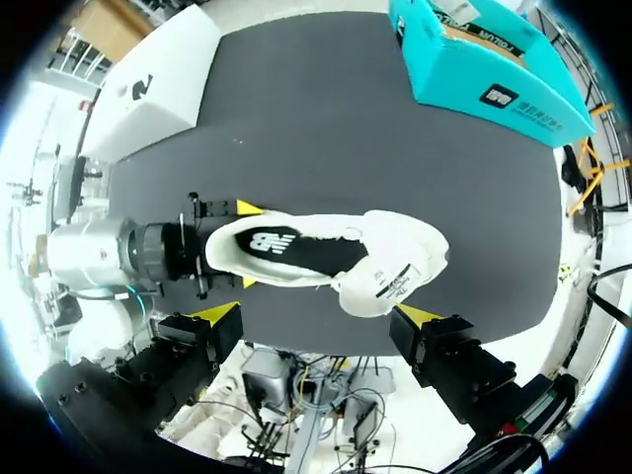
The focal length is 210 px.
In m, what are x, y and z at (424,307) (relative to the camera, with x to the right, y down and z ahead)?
(0.165, 0.116, 0.275)

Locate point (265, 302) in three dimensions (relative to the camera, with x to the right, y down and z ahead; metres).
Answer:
(-0.082, 0.113, 0.315)

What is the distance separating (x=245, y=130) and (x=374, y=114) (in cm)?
21.2

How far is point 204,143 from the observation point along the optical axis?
1.057ft

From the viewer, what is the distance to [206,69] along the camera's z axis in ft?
1.003

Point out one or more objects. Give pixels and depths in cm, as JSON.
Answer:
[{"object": "dark insole", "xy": [296, 253], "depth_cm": 26.5}]

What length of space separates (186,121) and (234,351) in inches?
55.01

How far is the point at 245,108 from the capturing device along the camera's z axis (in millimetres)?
307

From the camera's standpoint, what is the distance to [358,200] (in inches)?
11.22

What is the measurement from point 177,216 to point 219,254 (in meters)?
0.208

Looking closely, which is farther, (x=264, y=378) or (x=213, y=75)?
(x=264, y=378)

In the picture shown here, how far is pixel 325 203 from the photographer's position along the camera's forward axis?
293 mm

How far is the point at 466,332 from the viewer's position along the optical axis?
65 millimetres

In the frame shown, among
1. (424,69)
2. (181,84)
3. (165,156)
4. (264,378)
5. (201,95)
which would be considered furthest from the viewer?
(264,378)

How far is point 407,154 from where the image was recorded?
270 millimetres

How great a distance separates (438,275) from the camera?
0.270m

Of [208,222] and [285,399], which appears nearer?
[208,222]

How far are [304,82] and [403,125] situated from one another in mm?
179
